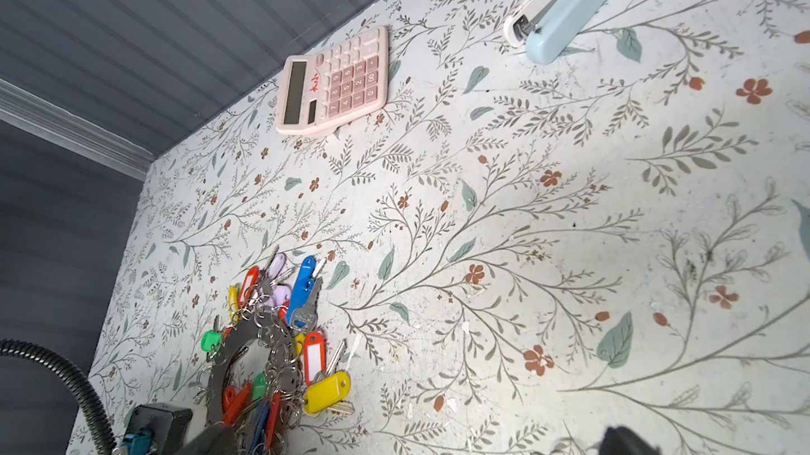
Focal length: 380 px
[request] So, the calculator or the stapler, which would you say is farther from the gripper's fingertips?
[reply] the calculator
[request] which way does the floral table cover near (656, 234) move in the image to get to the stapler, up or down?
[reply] up
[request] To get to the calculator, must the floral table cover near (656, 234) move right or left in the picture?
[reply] left
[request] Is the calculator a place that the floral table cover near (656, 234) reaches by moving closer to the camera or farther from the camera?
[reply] farther
